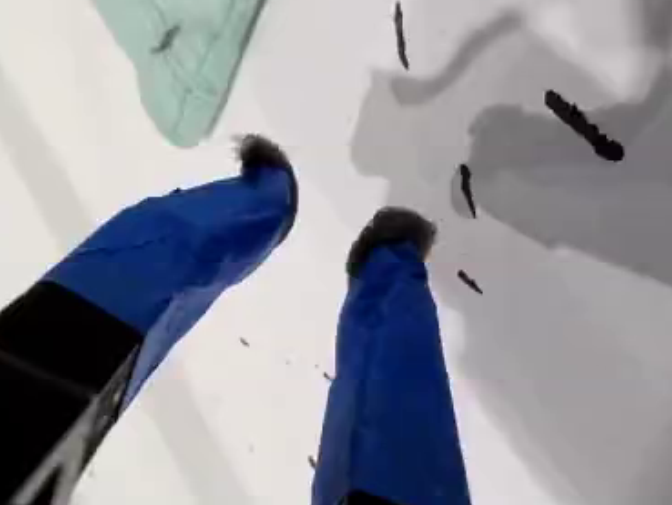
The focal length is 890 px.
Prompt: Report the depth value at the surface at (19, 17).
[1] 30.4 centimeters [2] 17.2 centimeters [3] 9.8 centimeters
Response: 1

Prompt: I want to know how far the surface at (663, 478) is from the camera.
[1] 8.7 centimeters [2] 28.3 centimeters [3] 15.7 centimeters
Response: 3

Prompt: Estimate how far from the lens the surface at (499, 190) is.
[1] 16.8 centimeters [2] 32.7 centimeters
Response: 1

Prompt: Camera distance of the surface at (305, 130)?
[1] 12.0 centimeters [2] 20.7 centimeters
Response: 2

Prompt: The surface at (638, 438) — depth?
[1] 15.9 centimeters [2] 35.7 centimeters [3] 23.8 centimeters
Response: 1

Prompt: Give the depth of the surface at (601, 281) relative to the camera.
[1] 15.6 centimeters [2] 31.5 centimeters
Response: 1

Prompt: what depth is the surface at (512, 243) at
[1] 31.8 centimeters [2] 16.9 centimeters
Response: 2

